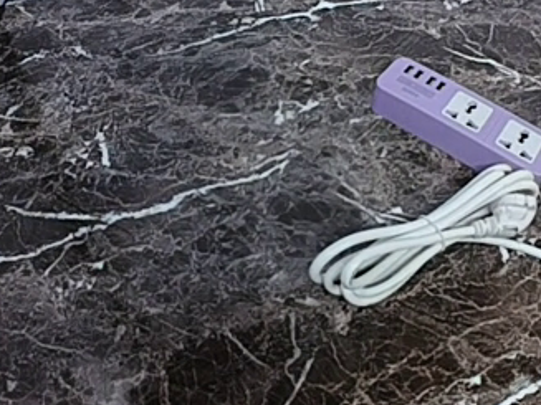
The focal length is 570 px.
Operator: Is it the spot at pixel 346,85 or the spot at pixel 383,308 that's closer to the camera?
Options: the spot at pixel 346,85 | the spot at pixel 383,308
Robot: the spot at pixel 383,308
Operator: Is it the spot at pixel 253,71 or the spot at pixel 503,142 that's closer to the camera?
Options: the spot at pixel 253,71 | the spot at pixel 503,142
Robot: the spot at pixel 503,142
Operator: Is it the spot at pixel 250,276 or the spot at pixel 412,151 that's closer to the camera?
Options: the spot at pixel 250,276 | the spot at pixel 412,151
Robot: the spot at pixel 250,276
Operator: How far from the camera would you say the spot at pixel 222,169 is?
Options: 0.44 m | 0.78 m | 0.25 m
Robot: 0.44 m
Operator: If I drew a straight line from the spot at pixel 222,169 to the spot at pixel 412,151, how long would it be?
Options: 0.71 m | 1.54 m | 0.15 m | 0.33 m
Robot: 0.15 m
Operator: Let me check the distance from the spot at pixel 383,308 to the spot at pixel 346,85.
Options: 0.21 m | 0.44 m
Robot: 0.21 m
